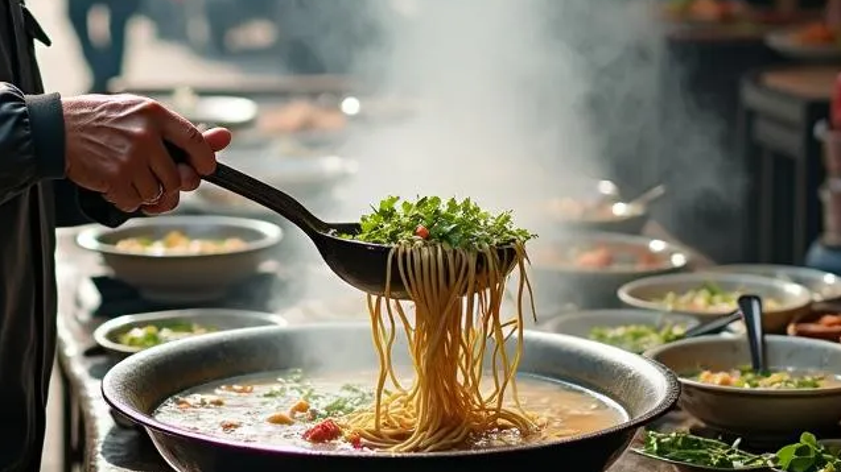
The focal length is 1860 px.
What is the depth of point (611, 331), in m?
3.766
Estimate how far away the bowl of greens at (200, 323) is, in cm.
383.6
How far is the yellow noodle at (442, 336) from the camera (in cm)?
273.0
